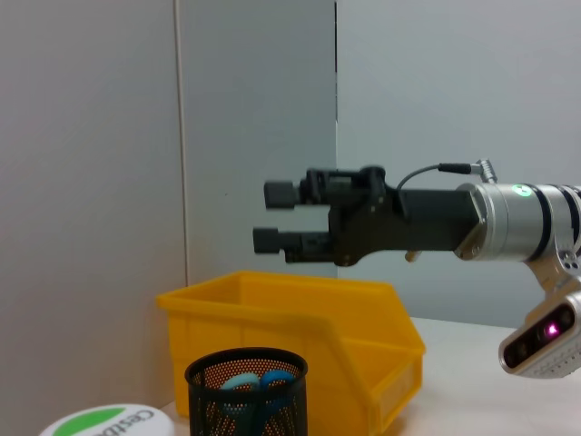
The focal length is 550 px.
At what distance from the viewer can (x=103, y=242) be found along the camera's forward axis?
48.9 cm

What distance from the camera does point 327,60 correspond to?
2.870 ft

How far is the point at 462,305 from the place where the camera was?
35.24 inches

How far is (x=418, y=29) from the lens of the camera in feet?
2.854

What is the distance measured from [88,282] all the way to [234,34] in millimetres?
340

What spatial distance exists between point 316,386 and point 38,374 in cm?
21.9

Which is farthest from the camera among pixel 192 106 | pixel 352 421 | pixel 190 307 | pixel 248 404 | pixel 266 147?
pixel 266 147

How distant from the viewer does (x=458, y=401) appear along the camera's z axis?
55.8 centimetres

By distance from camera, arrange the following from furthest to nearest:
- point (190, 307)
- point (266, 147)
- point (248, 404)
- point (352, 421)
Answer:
point (266, 147) > point (190, 307) > point (352, 421) > point (248, 404)

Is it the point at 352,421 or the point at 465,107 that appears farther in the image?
the point at 465,107

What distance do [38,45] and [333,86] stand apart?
54.8cm

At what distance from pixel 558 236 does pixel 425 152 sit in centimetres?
51.6

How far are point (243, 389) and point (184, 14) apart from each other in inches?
15.73

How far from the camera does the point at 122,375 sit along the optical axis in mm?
513

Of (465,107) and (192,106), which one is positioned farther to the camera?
(465,107)

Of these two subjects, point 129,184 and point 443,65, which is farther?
point 443,65

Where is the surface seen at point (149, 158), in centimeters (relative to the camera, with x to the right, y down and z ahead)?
(-13.0, -6.0, 53.5)

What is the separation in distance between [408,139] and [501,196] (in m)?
0.515

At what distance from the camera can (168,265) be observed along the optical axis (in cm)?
56.3

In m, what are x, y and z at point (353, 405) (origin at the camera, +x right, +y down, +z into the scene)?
(0.054, 0.144, 0.432)

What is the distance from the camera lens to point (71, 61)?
45.6 centimetres

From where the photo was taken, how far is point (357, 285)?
1.834ft

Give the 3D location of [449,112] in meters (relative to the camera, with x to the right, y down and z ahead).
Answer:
(0.258, -0.169, 0.868)
